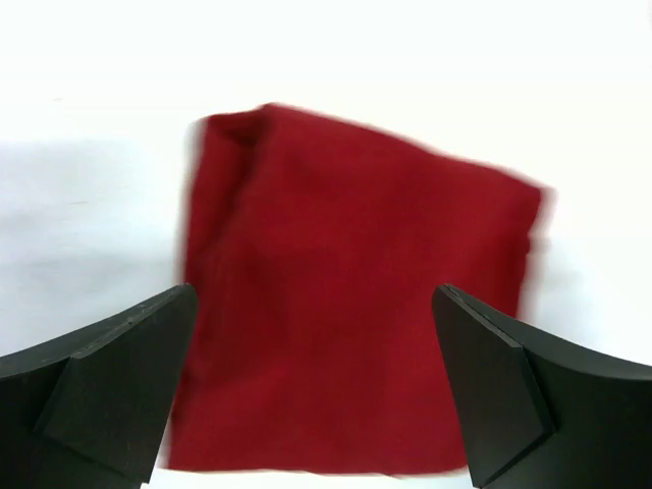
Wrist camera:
Query: how much deeper in the frame is the surface at <594, 103> than the surface at <184, 120>
Result: approx. 8.6 centimetres
Query: Is the surface at <595, 289> located more distant from the camera compared to the surface at <278, 117>?
Result: yes
Query: In three-dimensional space, how far apart are the surface at <594, 103> and the surface at <507, 50>?
Result: approx. 9.1 centimetres
Query: Measure the straight-line distance from the surface at <278, 117> to the surface at <74, 321>.
Result: approx. 16.4 centimetres
Query: how far away is the surface at <184, 120> from the surface at <19, 249>
Result: approx. 11.2 centimetres
Query: Could you estimate how far the surface at <19, 249> is from the camera?
Result: approx. 21.0 centimetres
Query: How far off is the surface at <74, 321> from whoever took this picture?
Result: approx. 22.2 centimetres
